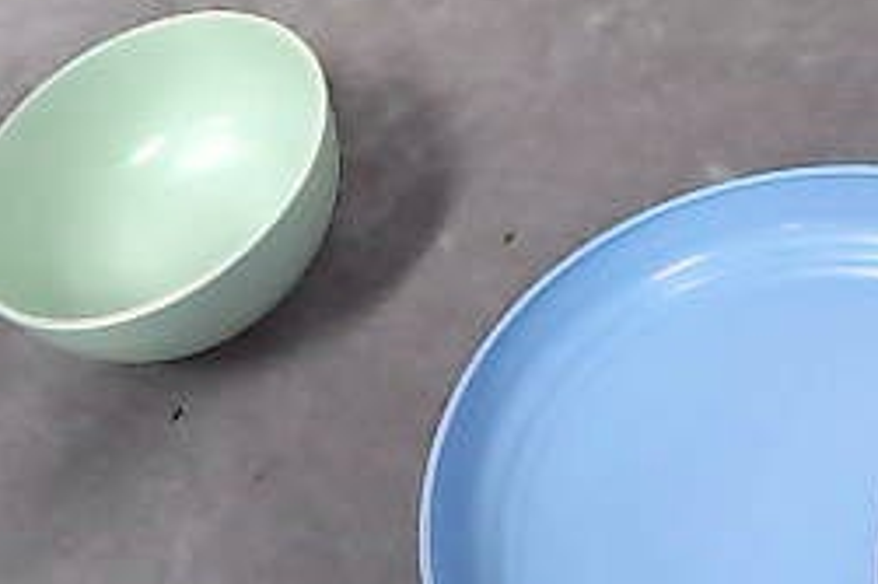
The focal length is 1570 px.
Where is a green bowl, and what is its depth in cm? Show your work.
Position in the image: (148, 204)
Opposite edges: (24, 327), (306, 45)
Size in the image = sqrt((306 - 24)^2 + (327 - 45)^2) = 399 px
Actual size ≈ 13.2 cm
Distance = focal length * actual size / size in the image = 1570 * 13.2 / 399 = 51.9 cm
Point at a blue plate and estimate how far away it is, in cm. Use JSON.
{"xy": [683, 431], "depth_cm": 42.7}
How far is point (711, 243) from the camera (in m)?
0.452
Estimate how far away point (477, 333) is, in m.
0.485
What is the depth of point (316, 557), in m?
0.455
